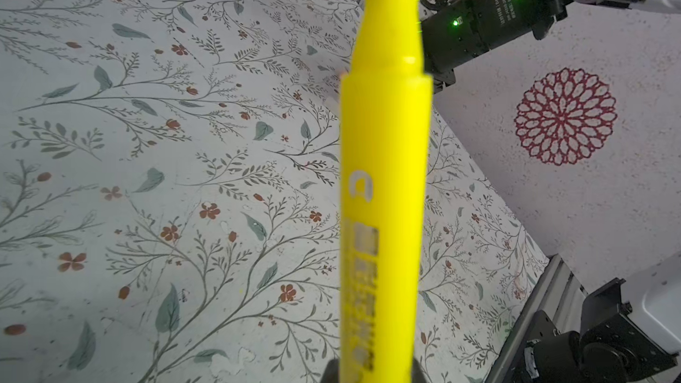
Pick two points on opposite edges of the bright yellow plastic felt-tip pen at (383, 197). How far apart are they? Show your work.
Actual size ≈ 1.4 cm
Endpoints: (340, 197), (423, 197)
Apparent size = 423 - 340 = 83 px
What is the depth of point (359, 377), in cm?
6.1
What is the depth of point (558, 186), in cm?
63.1
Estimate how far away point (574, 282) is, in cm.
62.9
